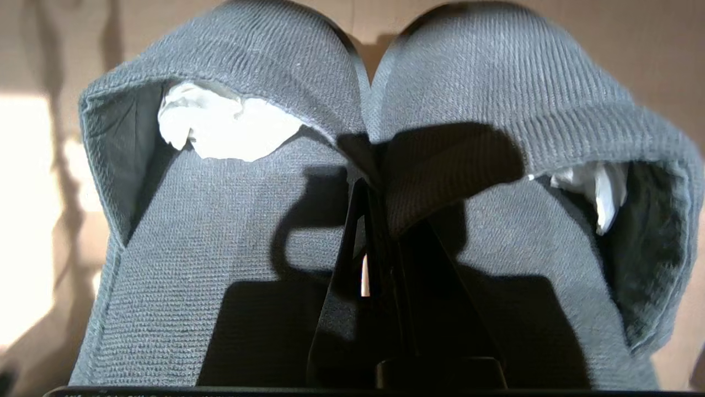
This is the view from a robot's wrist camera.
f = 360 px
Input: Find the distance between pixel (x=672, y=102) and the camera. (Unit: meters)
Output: roughly 0.40m
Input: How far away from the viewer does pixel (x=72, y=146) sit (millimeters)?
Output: roughly 474mm
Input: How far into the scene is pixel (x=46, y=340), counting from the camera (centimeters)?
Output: roughly 56cm
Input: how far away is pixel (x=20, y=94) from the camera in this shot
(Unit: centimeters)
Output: roughly 46cm
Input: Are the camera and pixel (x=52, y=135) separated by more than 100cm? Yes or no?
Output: no
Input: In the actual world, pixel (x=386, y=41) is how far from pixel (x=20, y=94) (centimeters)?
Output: roughly 47cm
